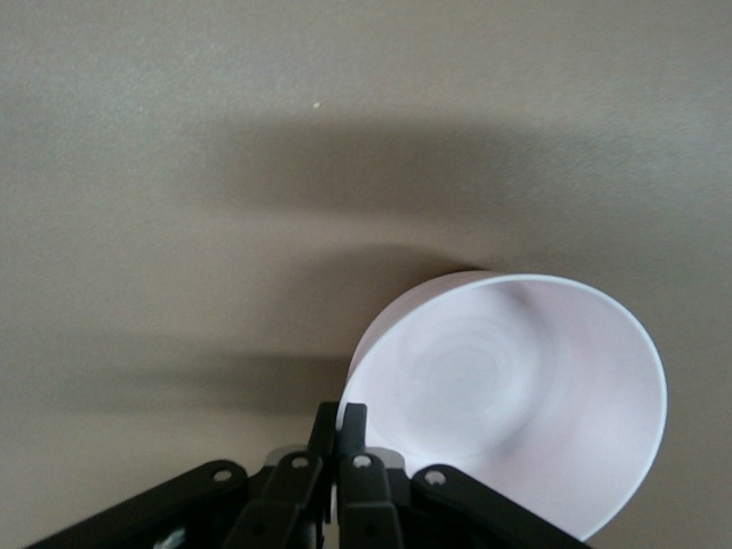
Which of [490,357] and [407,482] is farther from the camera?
[490,357]

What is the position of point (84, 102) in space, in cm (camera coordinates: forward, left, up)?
(14.8, 9.6, 6.0)

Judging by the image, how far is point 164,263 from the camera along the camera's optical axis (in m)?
0.167

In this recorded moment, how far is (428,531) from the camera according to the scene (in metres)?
0.109

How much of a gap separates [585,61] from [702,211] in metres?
0.080

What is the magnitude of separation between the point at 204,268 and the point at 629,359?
162 mm

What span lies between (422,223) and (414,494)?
0.098 meters

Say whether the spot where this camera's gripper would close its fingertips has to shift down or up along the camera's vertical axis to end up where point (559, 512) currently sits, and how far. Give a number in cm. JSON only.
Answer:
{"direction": "down", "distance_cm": 2.6}

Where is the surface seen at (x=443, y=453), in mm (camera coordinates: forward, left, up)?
(200, -33, -79)

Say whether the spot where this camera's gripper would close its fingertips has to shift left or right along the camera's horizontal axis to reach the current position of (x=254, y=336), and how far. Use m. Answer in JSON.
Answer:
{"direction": "left", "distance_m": 0.036}

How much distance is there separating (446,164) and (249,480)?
12.4 centimetres

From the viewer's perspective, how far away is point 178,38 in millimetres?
145

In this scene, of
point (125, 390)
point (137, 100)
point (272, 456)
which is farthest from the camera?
point (125, 390)

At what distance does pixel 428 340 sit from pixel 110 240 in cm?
12.8

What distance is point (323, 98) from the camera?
155 mm

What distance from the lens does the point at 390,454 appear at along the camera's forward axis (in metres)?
0.138

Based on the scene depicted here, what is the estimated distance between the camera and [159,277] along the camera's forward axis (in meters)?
0.168

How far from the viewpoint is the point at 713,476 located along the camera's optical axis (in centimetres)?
22.1

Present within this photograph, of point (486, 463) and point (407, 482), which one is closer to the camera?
point (407, 482)

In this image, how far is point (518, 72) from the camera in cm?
15.8

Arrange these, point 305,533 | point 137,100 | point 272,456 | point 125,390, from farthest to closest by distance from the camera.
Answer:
point 125,390
point 137,100
point 272,456
point 305,533

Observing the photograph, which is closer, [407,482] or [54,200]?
[407,482]

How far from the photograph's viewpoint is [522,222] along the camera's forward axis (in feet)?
0.572

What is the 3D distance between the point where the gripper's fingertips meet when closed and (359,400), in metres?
0.021

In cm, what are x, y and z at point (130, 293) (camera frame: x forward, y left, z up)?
(16.9, 9.1, -0.5)

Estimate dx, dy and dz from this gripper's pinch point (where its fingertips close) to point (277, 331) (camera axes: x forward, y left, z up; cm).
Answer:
(1.4, 2.7, 4.1)

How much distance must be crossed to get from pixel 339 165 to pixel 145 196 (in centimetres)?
7.1
